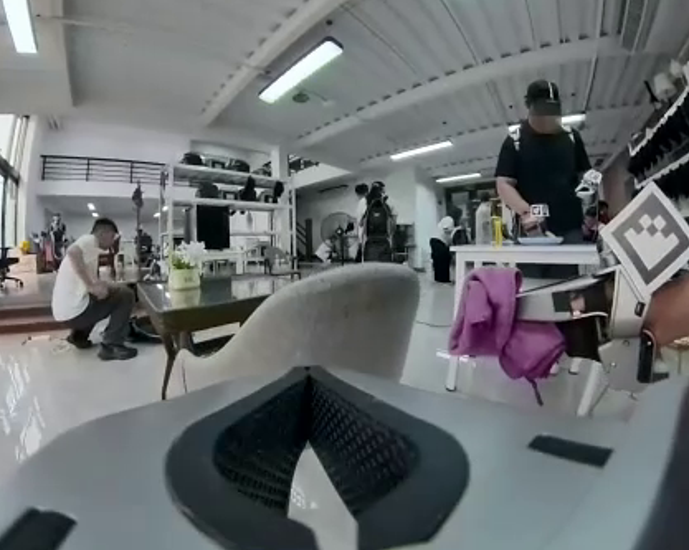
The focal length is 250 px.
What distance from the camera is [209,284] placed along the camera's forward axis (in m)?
0.989

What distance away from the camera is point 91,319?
4.514ft

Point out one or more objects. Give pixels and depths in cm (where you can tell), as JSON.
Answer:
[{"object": "cloth", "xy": [503, 326]}, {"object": "chair", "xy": [331, 312], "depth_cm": 29.4}]

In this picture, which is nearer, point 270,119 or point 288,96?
point 288,96

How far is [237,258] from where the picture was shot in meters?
2.448

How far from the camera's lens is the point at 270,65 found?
2.193 m

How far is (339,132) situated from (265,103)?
4.639 feet

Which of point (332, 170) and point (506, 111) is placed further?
point (332, 170)

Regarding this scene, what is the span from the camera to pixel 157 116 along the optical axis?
8.476 feet

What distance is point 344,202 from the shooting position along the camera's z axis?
5770mm

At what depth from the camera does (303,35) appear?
180.2 cm

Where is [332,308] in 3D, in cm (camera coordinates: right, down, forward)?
(-1.3, 3.9, 29.3)

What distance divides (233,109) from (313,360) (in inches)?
161.47

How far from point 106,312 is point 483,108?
18.037 feet

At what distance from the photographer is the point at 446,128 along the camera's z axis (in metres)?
4.128

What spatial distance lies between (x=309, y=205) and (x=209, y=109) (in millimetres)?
3639

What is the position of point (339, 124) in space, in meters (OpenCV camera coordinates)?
(-0.023, -2.559, 3.808)
